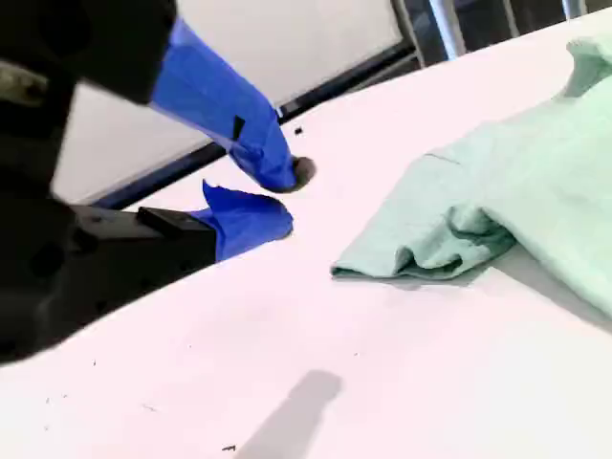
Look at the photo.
1. What distance is point (579, 301) from the camera at, in inches?
Maybe 5.8 inches.
2. Estimate the real-world distance between point (579, 301) and point (570, 295). Use inches.
Around 0.2 inches, point to point.
3. From the camera, how far is point (580, 255), in inches?
Around 6.1 inches.
4. For this image, is point (570, 295) less than 10 inches away from the camera? Yes or no?
yes
